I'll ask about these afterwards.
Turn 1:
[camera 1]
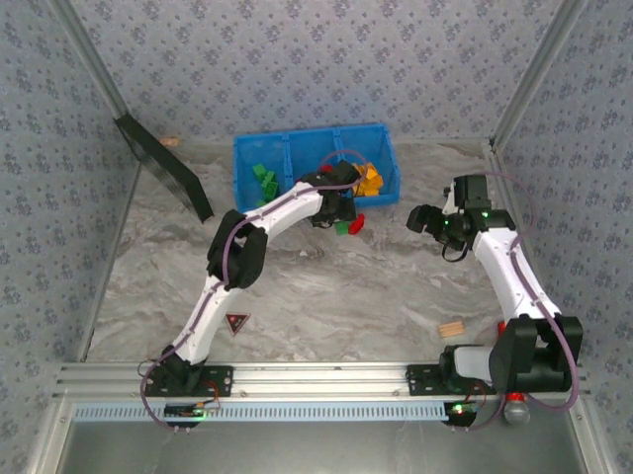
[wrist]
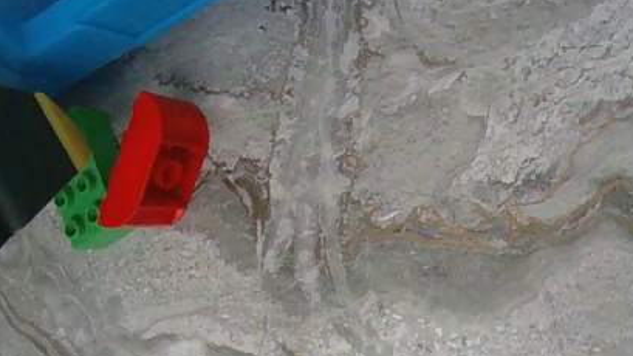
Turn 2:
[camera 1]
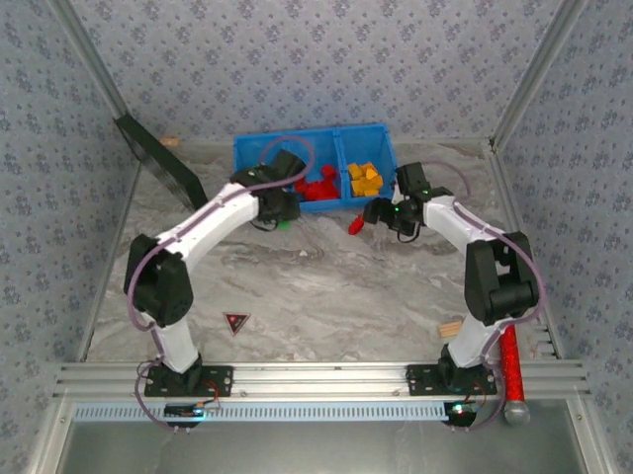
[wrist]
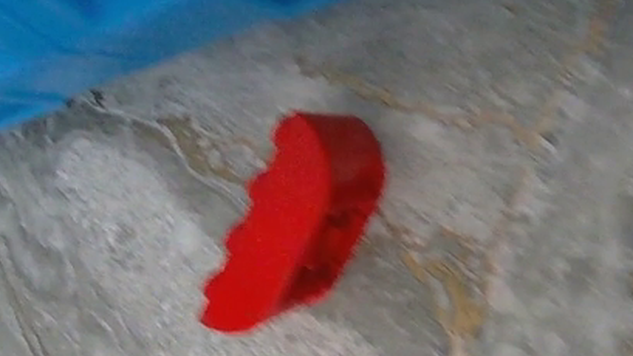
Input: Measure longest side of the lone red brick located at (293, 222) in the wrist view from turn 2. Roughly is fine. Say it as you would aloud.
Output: Sixty-one millimetres
